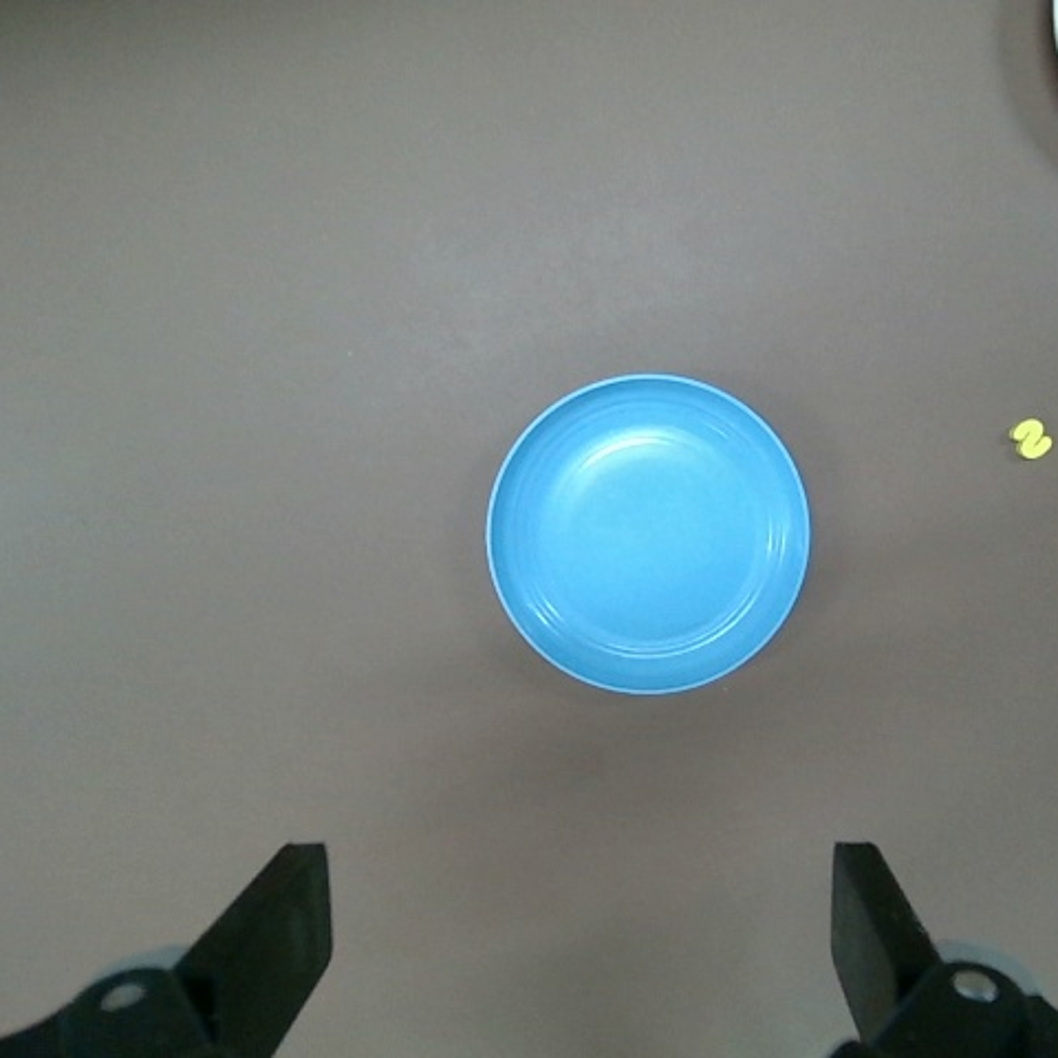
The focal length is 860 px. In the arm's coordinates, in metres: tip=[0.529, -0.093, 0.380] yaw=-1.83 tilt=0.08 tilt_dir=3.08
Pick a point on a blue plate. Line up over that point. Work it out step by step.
Blue plate: pixel (651, 534)
Where the gripper would land: (611, 538)
Gap right in the image ≈ 0.025 m
Gap up in the image ≈ 0.002 m
Image right, in the arm's axes = (cos(yaw), sin(yaw)) = (cos(-1.83), sin(-1.83)) = (-0.256, -0.967)
Image up, in the arm's axes = (-sin(yaw), cos(yaw)) = (0.967, -0.256)
Move = gap right · image right + gap up · image up = 0.025 · (-0.256, -0.967) + 0.002 · (0.967, -0.256) = (-0.004, -0.025) m
New position = tip + move = (0.529, -0.093) + (-0.004, -0.025) = (0.525, -0.118) m
Length of the move = √((-0.004)² + (-0.025)²) = 0.025 m
Lined up to begin with (within 0.02 m)? 0.025 ≥ 0.02, so no
